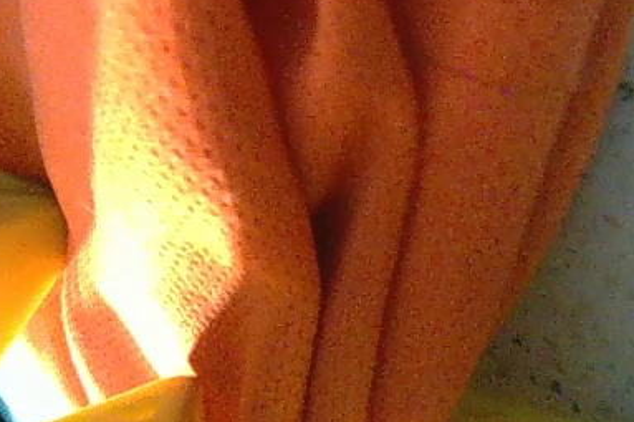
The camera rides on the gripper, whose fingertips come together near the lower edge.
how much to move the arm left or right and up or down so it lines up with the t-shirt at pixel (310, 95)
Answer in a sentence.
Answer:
Shift 0.0 inches to the right and 1.9 inches up.
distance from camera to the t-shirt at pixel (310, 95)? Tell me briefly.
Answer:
Maybe 2.7 inches.
